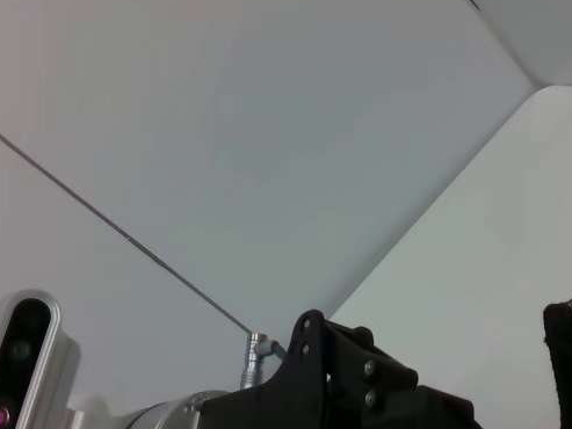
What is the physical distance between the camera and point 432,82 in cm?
70.7

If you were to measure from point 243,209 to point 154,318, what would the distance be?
0.13 metres

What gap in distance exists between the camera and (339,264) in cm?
72.4

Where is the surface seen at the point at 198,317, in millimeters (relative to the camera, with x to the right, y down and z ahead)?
(-85, 101, 693)

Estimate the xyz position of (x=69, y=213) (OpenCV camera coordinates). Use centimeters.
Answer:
(-19.0, 0.0, 63.3)

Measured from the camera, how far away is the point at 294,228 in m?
0.70

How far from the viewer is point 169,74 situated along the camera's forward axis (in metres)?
0.63

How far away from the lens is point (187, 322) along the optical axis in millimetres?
691

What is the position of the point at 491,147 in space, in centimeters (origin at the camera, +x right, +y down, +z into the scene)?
(21.1, -6.9, 71.5)

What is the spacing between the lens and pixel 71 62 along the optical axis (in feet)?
1.99

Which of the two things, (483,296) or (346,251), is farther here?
(346,251)

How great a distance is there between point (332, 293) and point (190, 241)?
16.0 centimetres

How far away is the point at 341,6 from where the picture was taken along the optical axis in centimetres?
66.3

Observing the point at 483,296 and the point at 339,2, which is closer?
the point at 483,296

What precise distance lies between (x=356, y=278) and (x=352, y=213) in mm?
71

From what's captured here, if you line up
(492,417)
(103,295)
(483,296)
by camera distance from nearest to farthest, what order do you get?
(492,417), (483,296), (103,295)

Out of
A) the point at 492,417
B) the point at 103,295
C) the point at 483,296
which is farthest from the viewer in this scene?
the point at 103,295

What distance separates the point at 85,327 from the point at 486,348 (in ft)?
1.20

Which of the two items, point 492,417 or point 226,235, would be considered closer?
point 492,417

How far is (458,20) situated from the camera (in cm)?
69.9

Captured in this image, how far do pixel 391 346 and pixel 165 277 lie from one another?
0.22m

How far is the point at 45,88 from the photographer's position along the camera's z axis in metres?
0.60

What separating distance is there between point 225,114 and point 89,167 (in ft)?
0.42
